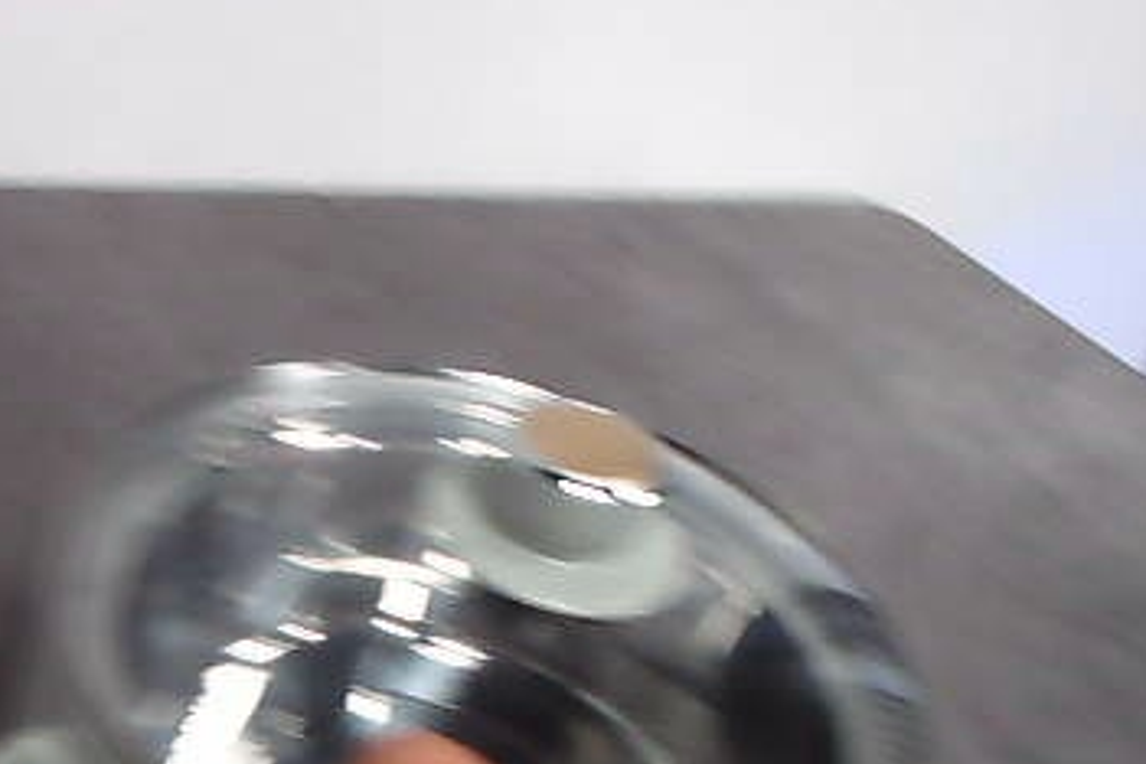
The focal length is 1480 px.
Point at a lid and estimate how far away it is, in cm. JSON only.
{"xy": [331, 556], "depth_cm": 45.6}
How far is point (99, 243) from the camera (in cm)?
78.5
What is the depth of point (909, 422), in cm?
88.5
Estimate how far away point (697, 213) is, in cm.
106.9
